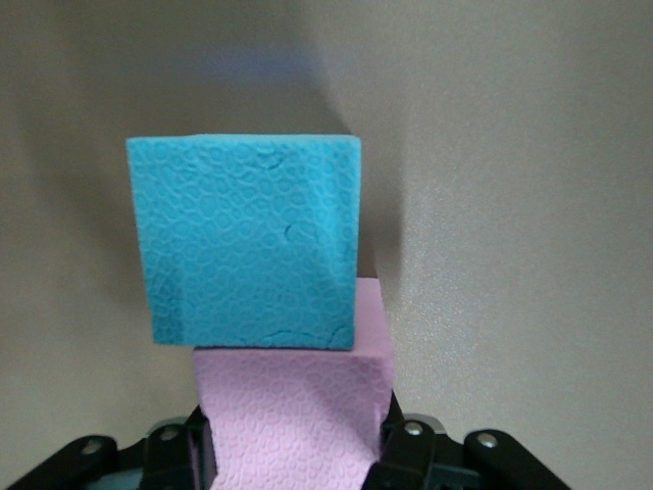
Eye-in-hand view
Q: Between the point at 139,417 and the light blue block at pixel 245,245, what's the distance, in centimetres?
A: 15 centimetres.
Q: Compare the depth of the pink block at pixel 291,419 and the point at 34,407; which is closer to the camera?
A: The pink block at pixel 291,419.
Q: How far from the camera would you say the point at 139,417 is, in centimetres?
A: 20 centimetres.
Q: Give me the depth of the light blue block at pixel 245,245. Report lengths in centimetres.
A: 11 centimetres.
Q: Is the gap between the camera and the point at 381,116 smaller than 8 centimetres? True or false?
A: False.
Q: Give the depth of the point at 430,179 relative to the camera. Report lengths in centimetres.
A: 16 centimetres.
